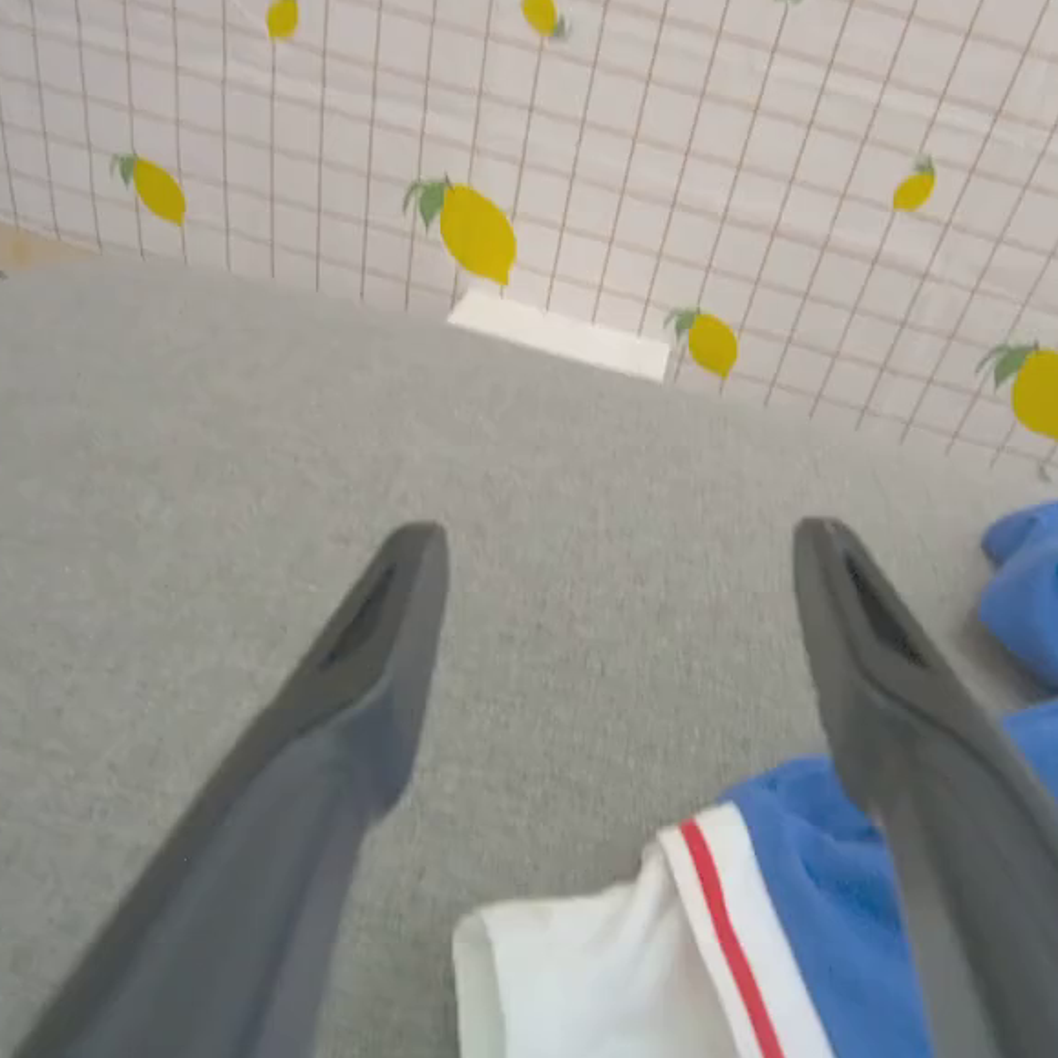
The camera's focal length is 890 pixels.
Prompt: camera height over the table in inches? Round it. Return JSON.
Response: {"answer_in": 7}

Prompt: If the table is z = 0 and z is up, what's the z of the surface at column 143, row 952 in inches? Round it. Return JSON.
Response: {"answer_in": 5}

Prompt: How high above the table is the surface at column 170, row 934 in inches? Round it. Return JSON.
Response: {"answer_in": 5}

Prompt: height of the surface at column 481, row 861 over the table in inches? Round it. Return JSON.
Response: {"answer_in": 0}

